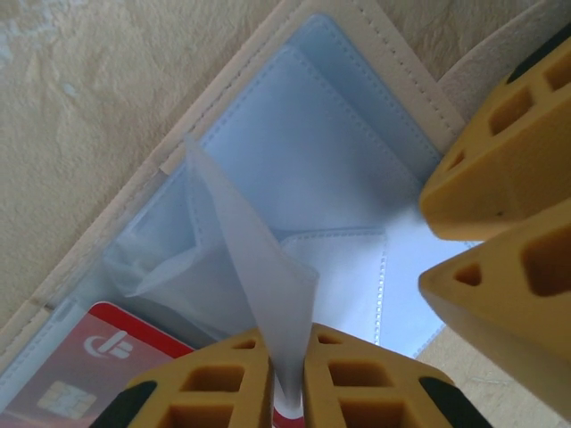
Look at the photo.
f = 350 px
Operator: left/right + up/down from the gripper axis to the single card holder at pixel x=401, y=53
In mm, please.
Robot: 29 millimeters right; 69 millimeters up
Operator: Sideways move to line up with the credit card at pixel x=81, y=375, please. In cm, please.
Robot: 5.5 centimeters left
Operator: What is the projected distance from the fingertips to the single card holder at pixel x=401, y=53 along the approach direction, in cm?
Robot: about 2.5 centimeters
